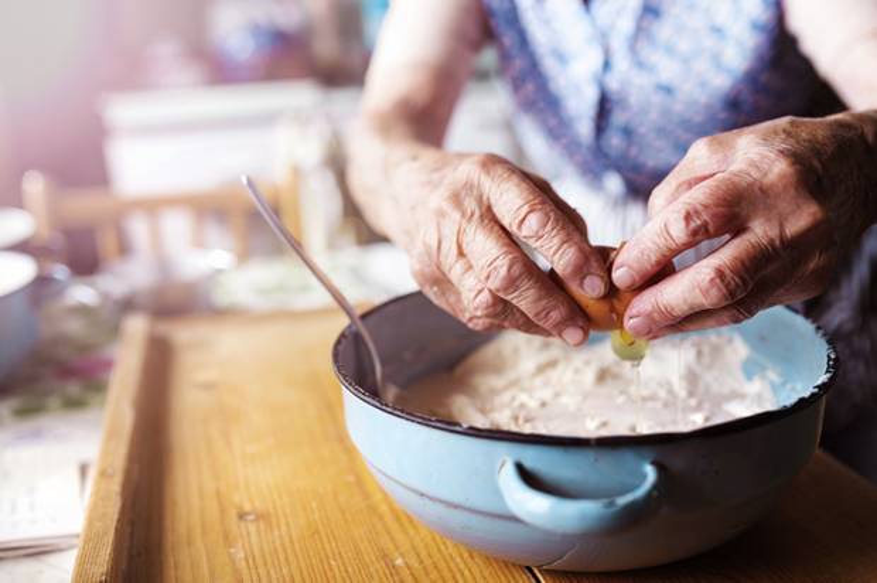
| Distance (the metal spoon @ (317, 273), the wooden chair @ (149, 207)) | 963 millimeters |
